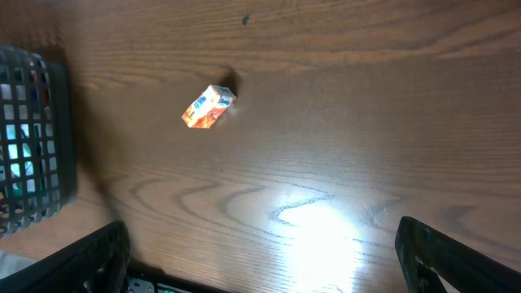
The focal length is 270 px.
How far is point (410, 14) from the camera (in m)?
0.323
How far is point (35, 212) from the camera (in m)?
0.546
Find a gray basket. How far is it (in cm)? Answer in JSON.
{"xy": [37, 150], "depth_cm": 52.7}
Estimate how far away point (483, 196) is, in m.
0.315
